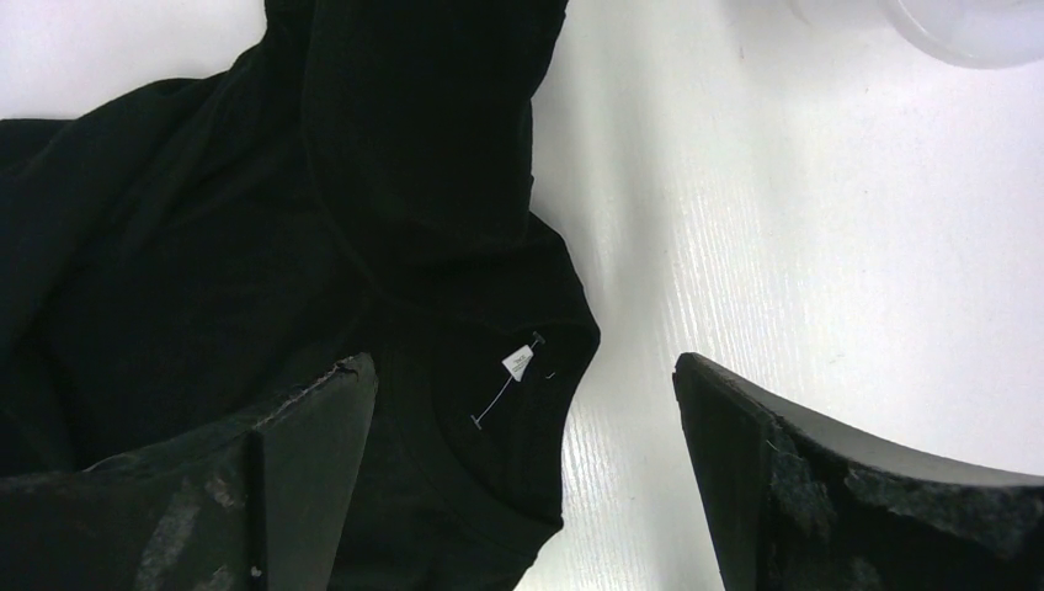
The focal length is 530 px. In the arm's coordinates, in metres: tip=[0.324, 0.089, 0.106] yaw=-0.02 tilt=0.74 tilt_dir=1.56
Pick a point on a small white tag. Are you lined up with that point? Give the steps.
Small white tag: at (516, 362)
Where the gripper would land if lowered vertically: (527, 314)
Gap right in the picture ≈ -0.006 m
Gap up in the picture ≈ -0.024 m
Picture right, in the arm's axes = (cos(yaw), sin(yaw)) = (cos(-0.02), sin(-0.02)) = (1.000, -0.020)
Picture up, in the arm's axes = (-sin(yaw), cos(yaw)) = (0.020, 1.000)
Move = gap right * picture right + gap up * picture up = -0.006 * (1.000, -0.020) + (-0.024) * (0.020, 1.000) = (-0.006, -0.024) m
Goal = tip + move = (0.324, 0.089) + (-0.006, -0.024) = (0.318, 0.065) m
Length of the move = sqrt((-0.006)^2 + (-0.024)^2) = 0.025 m
Lined up (within 0.02 m)? 0.025 >= 0.02, so no
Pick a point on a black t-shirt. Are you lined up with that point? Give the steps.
Black t-shirt: at (266, 222)
Where the gripper would land if lowered vertically: (527, 314)
Gap right in the picture ≈ -0.119 m
Gap up in the picture ≈ 0.043 m
Picture right, in the arm's axes = (cos(yaw), sin(yaw)) = (cos(-0.02), sin(-0.02)) = (1.000, -0.020)
Picture up, in the arm's axes = (-sin(yaw), cos(yaw)) = (0.020, 1.000)
Move = gap right * picture right + gap up * picture up = -0.119 * (1.000, -0.020) + 0.043 * (0.020, 1.000) = (-0.118, 0.045) m
Goal = tip + move = (0.324, 0.089) + (-0.118, 0.045) = (0.206, 0.134) m
Length of the move = sqrt((-0.118)^2 + 0.045^2) = 0.126 m
Lined up (within 0.02 m)? 0.126 >= 0.02, so no
